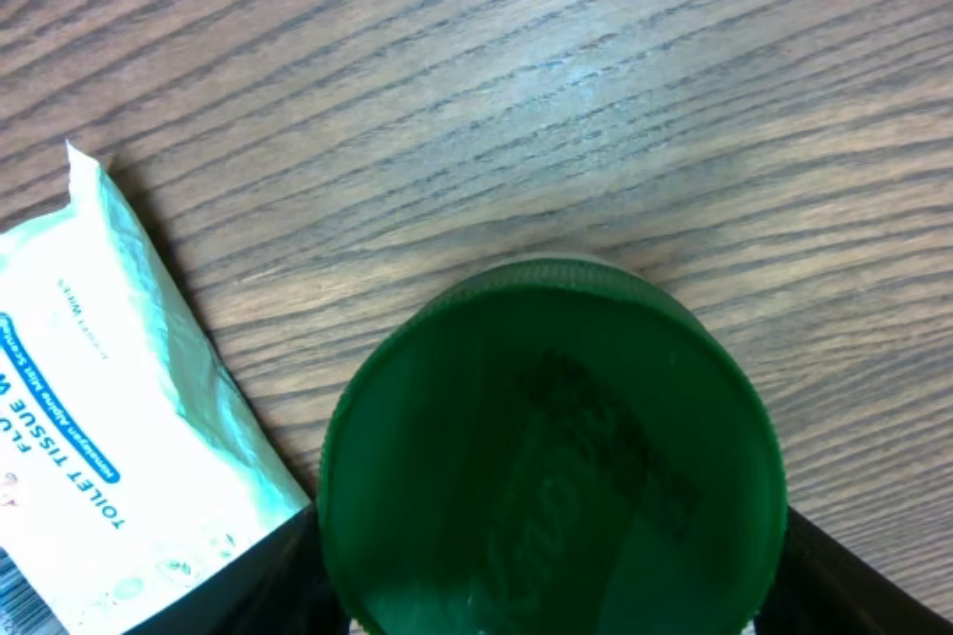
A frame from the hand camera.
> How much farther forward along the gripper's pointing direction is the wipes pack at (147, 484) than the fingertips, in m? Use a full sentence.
Measured along the approach axis, the fingertips are short of the wipes pack at (147, 484) by 0.042 meters.
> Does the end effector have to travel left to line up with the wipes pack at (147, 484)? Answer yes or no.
Yes
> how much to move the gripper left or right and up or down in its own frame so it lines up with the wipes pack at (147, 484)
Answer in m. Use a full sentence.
Aligning the claw with the wipes pack at (147, 484) in the tool frame takes 0.106 meters left and 0.029 meters down.
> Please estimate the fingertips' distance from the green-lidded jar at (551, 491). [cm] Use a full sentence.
The gap between the jaw tips and the green-lidded jar at (551, 491) is about 2.4 centimeters.
